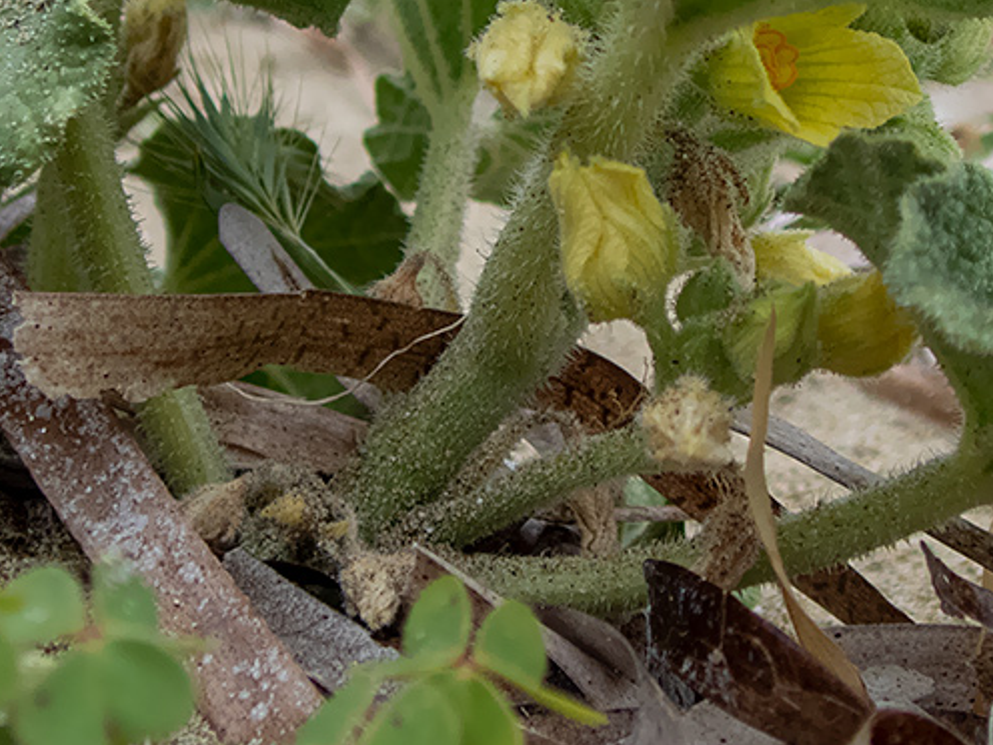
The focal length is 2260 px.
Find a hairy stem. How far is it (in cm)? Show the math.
Location: (511, 297)
Endpoints: (381, 537), (657, 31)
Span in pixels = sqrt((657 - 381)^2 + (537 - 31)^2) = 576 px
Physical span ≈ 5.1 cm
Distance from the camera = focal length * physical span / span in pixels = 2260 * 5.1 / 576 = 20.0 cm
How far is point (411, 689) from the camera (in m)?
0.142
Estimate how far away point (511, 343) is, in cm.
19.9
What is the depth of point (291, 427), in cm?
21.9
